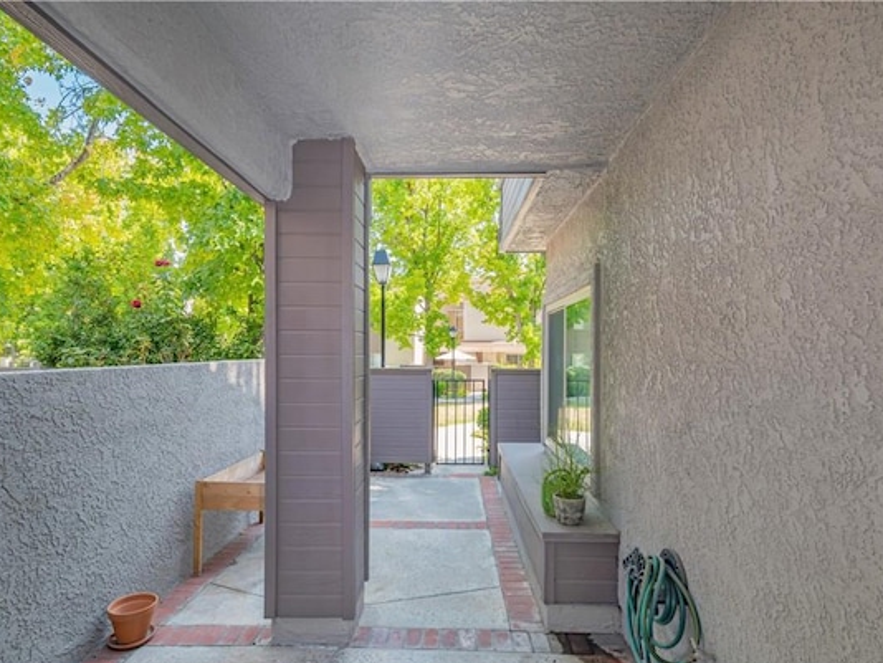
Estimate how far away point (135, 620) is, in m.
2.613
